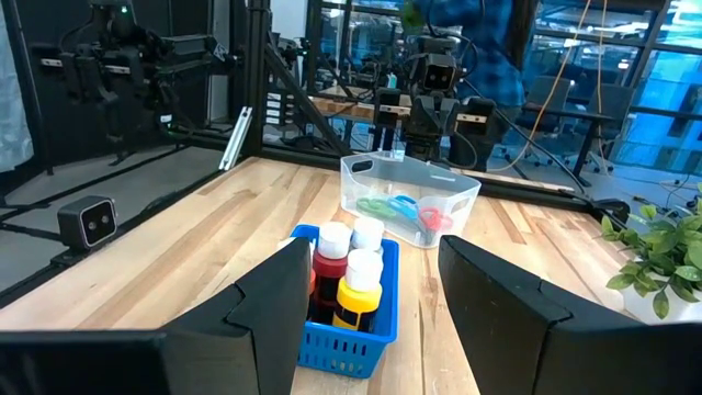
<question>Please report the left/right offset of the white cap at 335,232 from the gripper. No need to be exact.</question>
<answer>About 0.02 m left.</answer>
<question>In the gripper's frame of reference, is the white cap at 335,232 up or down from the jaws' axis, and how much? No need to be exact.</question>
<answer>Move 0.08 m down.</answer>
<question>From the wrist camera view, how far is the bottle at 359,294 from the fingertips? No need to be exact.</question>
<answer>The gap is 0.16 m.</answer>
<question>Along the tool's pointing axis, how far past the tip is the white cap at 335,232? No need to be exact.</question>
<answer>The white cap at 335,232 is 0.17 m ahead.</answer>
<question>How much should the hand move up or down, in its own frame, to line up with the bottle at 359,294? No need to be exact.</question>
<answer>Move 0.11 m down.</answer>
